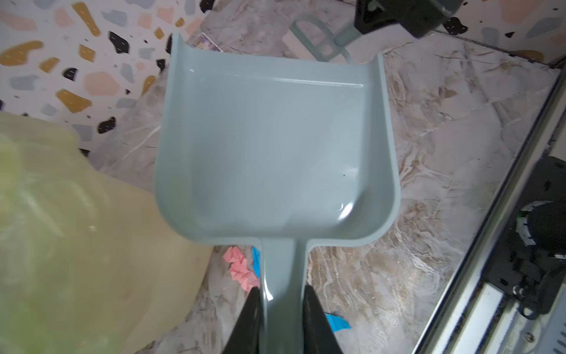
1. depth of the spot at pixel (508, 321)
Roughly 26 centimetres.
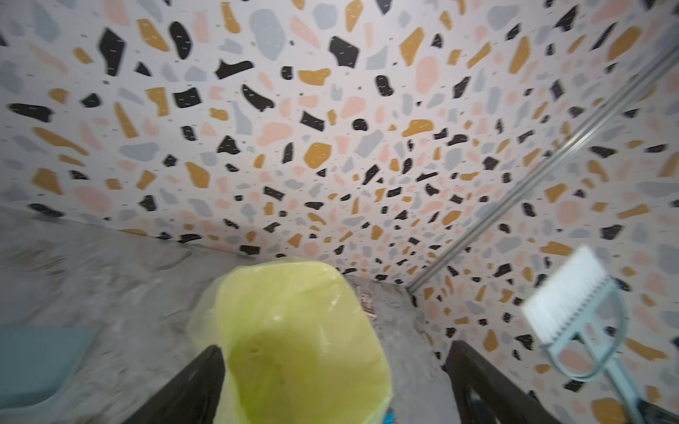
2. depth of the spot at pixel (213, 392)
Roughly 8 centimetres.
